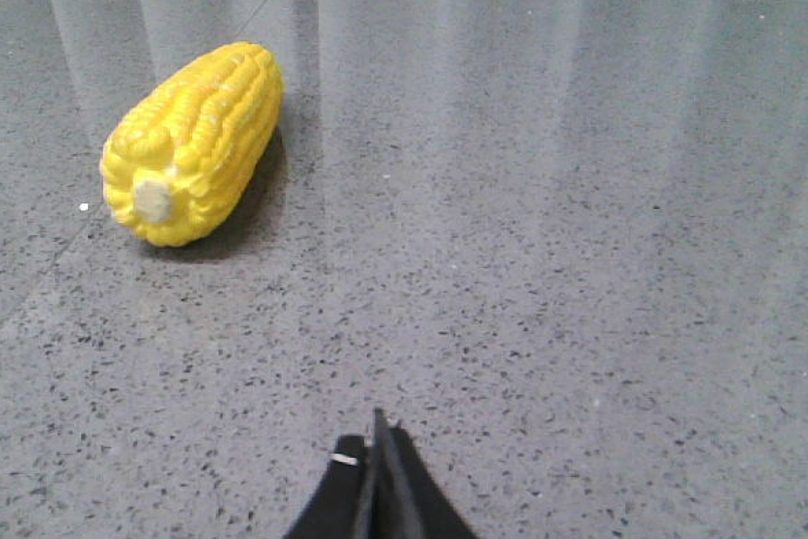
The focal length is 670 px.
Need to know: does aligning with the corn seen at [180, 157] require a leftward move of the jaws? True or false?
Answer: True
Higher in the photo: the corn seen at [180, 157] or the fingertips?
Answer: The corn seen at [180, 157]
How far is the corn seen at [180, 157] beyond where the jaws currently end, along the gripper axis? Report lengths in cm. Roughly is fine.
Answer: 14 cm
